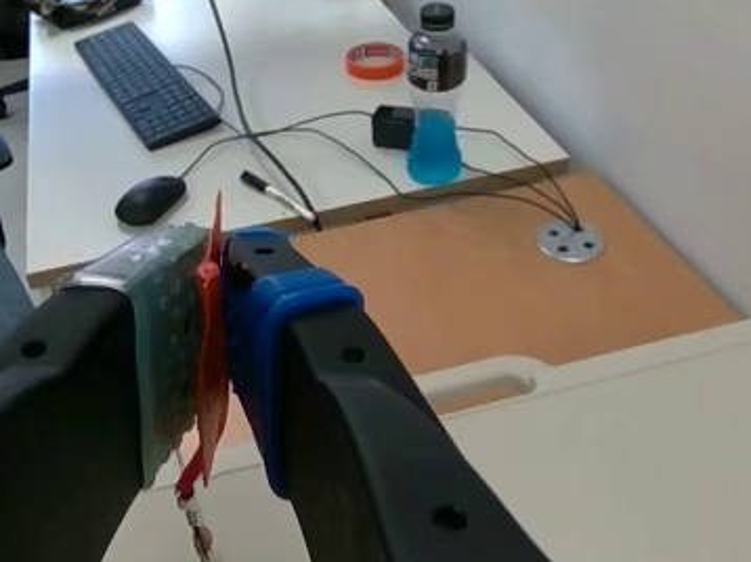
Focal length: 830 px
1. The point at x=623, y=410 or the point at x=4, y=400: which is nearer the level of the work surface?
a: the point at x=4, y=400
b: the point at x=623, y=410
b: the point at x=623, y=410
